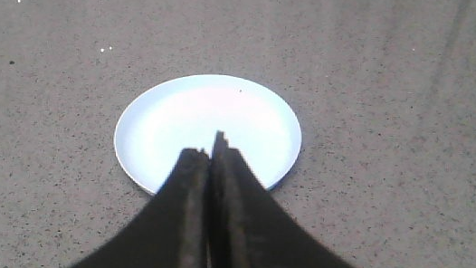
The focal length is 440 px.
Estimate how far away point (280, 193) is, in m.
0.40
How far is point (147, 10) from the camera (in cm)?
69.3
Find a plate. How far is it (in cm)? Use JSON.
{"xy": [180, 114], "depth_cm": 48.5}
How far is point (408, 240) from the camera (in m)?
0.36
